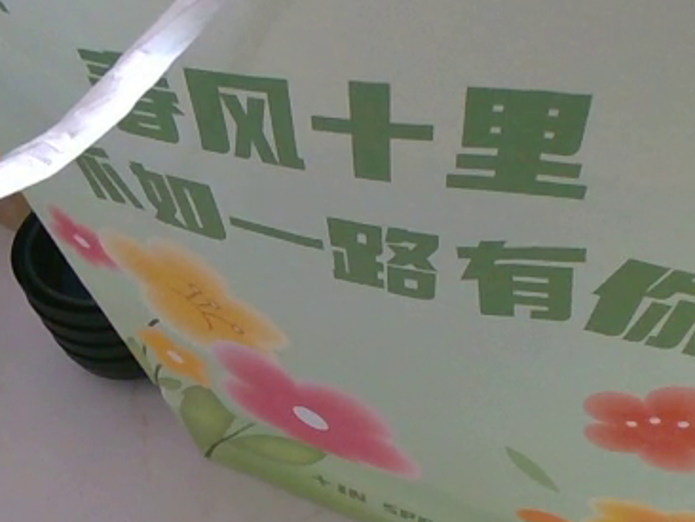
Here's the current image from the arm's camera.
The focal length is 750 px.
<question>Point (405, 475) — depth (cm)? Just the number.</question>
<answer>23</answer>
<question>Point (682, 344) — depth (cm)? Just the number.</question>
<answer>13</answer>
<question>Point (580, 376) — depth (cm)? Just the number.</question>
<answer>15</answer>
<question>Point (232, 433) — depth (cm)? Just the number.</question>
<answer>28</answer>
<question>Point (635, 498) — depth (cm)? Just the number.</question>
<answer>17</answer>
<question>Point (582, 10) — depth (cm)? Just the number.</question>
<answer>9</answer>
